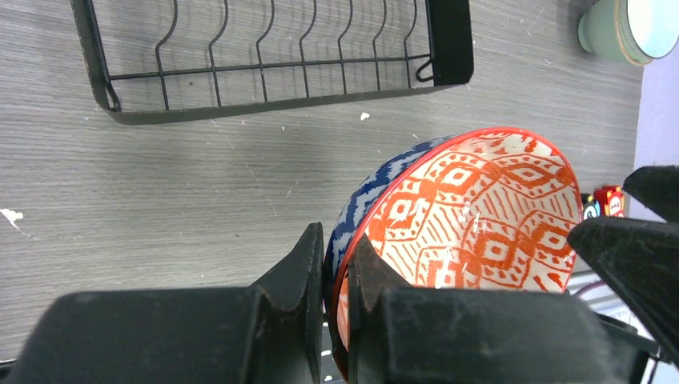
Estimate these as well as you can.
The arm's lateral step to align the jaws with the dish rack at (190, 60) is 11 cm left.
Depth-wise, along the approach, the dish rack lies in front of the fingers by 17 cm.
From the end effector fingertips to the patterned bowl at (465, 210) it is 7 cm.
